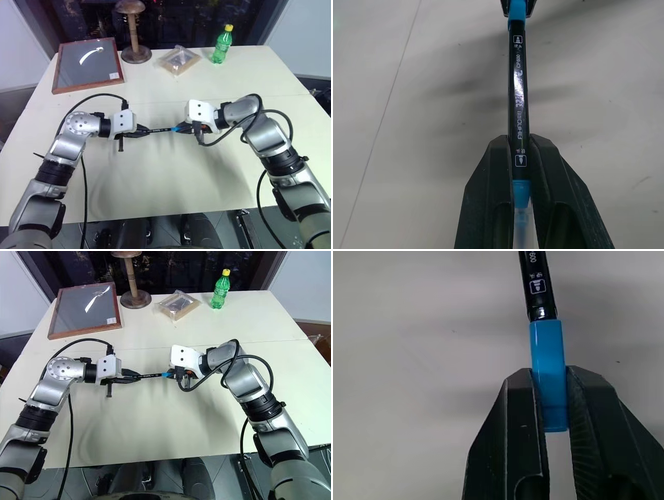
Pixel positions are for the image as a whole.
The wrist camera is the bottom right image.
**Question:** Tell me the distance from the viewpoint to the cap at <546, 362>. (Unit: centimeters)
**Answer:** Depth: 9.8 centimeters.

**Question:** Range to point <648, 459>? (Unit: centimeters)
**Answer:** Approximately 6.4 centimeters.

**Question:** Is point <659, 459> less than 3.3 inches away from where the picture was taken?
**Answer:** Yes.

